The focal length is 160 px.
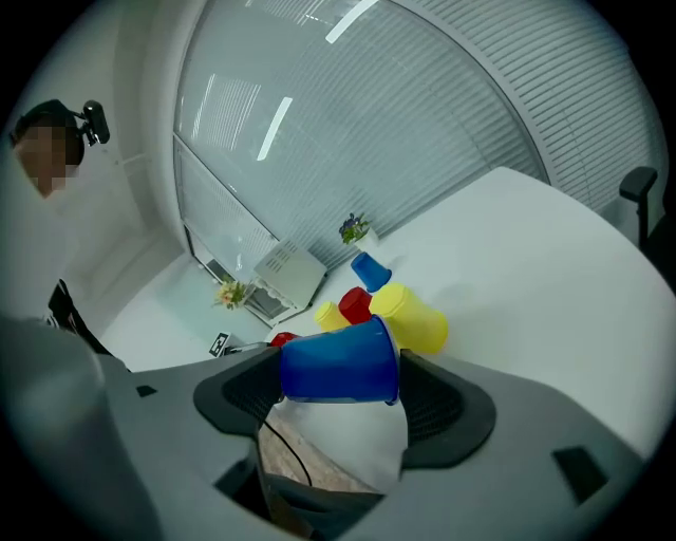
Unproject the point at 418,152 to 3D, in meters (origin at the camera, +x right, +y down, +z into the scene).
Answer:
(0.238, -0.348, 0.382)

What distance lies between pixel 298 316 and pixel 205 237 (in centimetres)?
149.2

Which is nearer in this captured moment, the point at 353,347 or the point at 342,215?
the point at 353,347

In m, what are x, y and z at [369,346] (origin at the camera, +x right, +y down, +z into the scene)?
(0.016, 0.041, 0.079)

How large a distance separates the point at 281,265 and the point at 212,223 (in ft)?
3.410

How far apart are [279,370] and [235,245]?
54.00 inches

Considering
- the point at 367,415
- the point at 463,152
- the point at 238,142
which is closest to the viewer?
the point at 367,415

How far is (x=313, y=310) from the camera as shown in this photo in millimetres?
585

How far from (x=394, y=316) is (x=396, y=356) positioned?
7.7 centimetres

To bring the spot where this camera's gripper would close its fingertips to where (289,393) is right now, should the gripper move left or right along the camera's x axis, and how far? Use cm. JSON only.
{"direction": "left", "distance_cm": 2.3}

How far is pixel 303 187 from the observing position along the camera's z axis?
24.30 inches

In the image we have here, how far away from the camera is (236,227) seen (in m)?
0.995

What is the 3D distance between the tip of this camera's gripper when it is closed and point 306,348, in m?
0.022

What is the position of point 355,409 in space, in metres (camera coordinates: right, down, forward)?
(0.021, 0.179, 0.165)

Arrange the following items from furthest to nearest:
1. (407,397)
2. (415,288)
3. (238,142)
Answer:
(238,142) > (415,288) > (407,397)

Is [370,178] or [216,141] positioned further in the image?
[216,141]

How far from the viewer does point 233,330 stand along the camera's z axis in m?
2.076

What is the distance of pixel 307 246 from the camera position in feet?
2.733

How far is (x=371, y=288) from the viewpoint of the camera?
350mm

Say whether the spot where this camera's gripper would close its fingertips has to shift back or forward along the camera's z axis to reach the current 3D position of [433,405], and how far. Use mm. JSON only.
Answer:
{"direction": "back", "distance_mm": 58}

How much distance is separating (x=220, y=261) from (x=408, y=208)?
1883 millimetres

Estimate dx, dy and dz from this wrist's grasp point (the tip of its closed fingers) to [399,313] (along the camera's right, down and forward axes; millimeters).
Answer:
(67, -10, 41)

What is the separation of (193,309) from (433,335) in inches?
111.16

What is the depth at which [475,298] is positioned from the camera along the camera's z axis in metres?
0.155

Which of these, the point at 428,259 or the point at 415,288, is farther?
the point at 428,259

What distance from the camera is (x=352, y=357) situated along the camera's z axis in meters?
0.077

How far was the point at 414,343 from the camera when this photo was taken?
0.502ft
